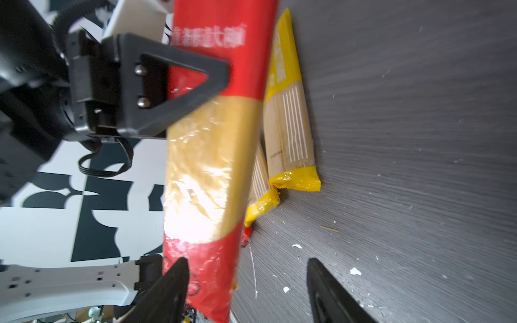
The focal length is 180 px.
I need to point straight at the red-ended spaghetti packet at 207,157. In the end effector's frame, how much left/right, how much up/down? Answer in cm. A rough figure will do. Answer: 3 to the left; 3 up
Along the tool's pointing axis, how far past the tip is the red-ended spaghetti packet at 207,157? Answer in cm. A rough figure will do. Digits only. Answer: 6
